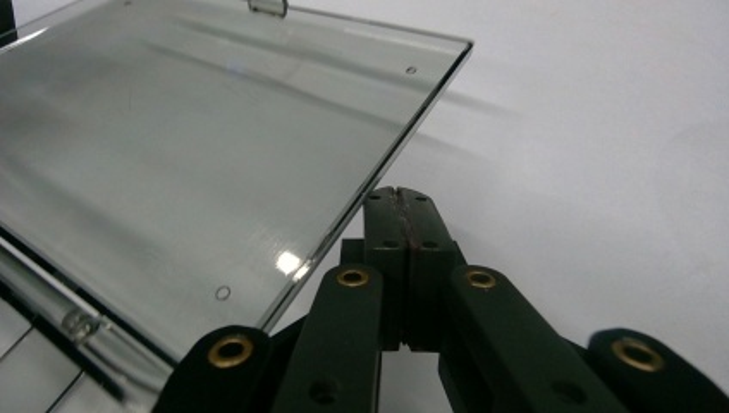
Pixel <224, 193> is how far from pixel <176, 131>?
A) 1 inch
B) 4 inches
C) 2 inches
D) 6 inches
C
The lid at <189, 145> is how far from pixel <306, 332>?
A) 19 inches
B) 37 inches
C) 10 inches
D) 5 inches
D
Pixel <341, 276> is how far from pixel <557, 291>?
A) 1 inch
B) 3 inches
B
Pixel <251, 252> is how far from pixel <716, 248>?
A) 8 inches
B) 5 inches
B
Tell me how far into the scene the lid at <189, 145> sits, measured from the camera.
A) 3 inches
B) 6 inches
B
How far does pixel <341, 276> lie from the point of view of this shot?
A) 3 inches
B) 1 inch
A
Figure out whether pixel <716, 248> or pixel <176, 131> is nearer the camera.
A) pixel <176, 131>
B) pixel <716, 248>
B
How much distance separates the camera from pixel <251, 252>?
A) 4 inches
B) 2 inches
A
